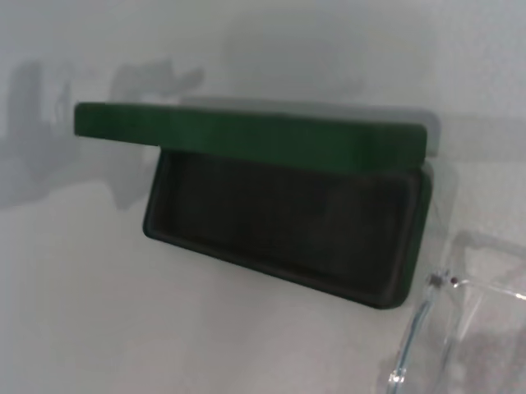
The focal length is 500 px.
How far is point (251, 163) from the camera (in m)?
0.267
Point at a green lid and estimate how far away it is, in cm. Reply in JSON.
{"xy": [342, 147], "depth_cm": 16.5}
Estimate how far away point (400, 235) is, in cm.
21.7
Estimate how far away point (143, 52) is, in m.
0.340
